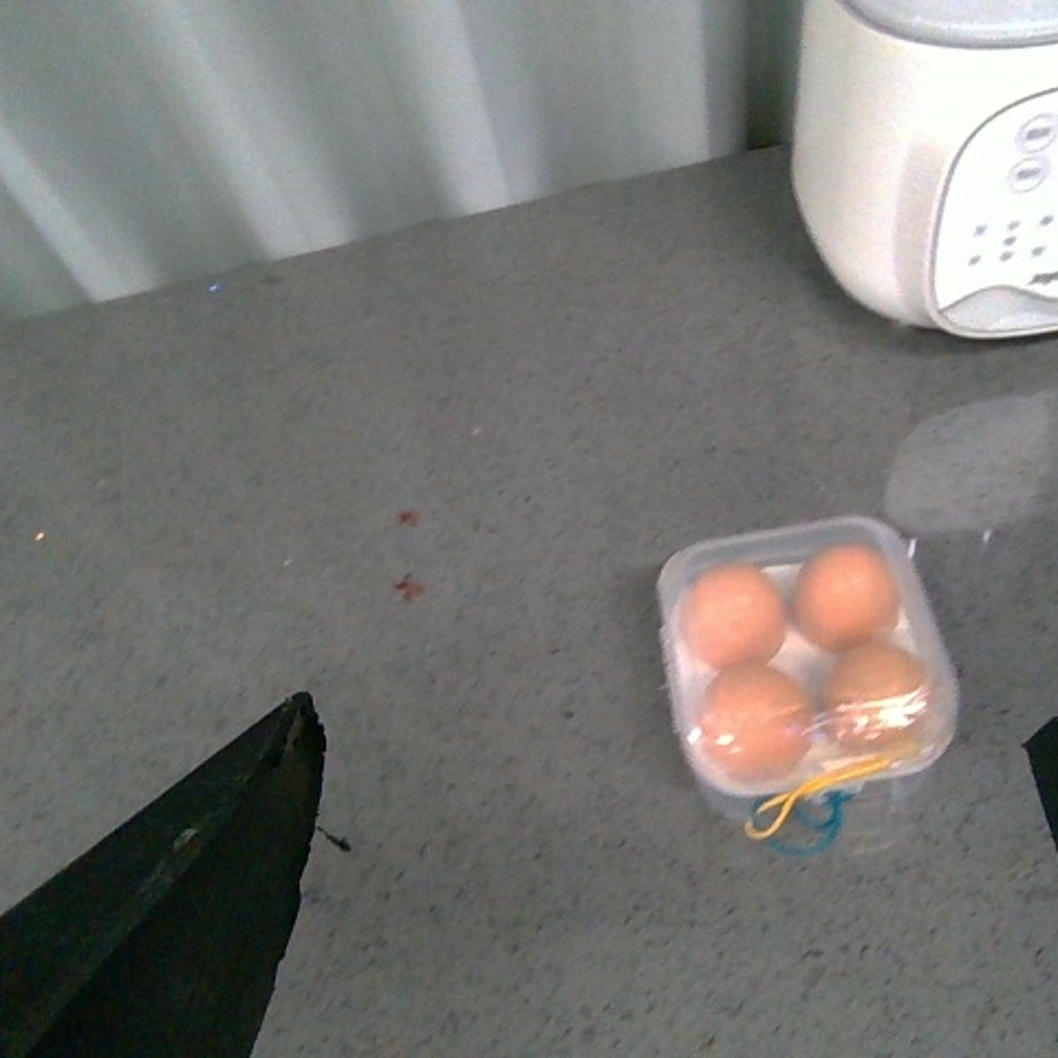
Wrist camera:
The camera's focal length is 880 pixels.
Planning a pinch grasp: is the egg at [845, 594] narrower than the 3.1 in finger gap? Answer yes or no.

yes

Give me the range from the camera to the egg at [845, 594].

13.3 in or so.

